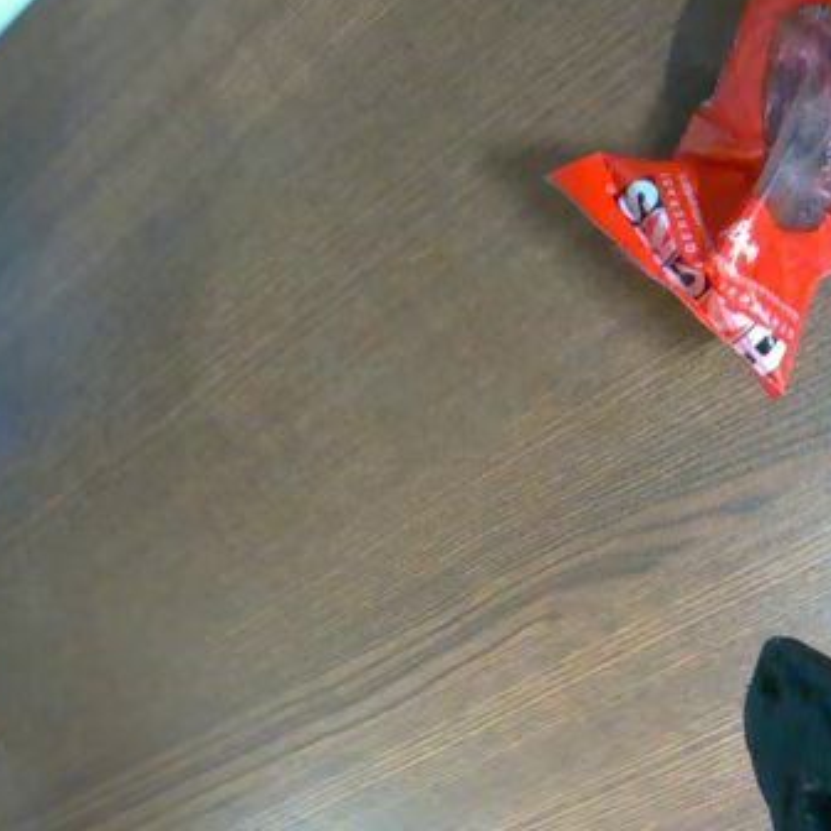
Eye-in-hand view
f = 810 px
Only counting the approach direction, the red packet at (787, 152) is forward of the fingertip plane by two hundred twenty-six millimetres.
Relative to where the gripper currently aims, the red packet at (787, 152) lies one hundred fifty-four millimetres to the right and twenty-eight millimetres up.
